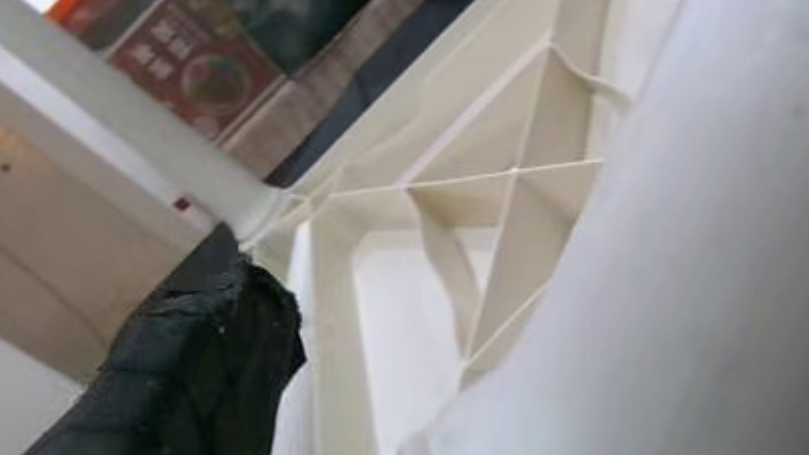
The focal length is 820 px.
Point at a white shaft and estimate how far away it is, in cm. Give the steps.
Position in the image: (207, 175)
Endpoints: (40, 73), (70, 36)
Size in pixels = √((70 - 40)² + (73 - 36)²) = 48 px
True size ≈ 3.0 cm
Distance = focal length · true size / size in pixels = 820 · 3.0 / 48 = 51.2 cm
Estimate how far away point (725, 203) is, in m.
0.062
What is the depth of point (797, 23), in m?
0.062
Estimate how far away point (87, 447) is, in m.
0.061
